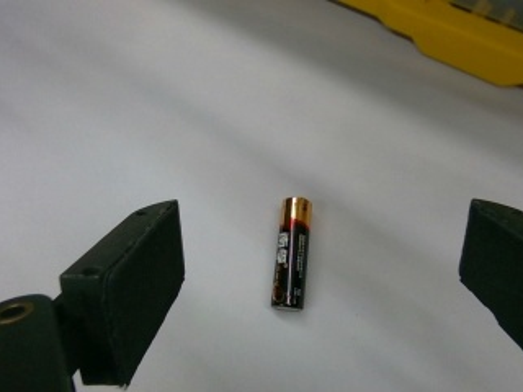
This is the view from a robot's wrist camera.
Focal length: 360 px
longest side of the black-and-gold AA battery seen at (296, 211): 5 cm
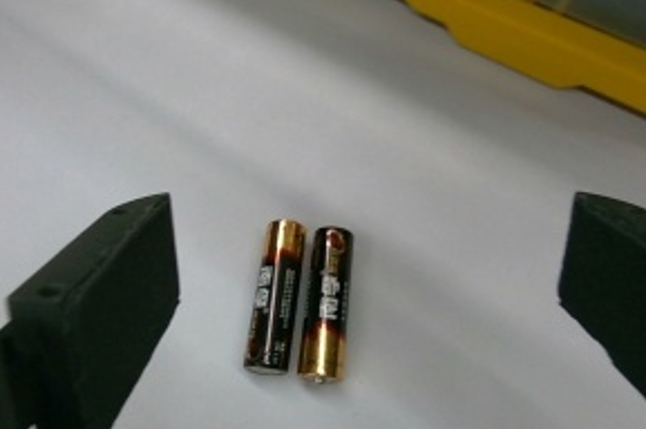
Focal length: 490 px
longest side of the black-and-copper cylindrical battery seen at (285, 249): 5 cm
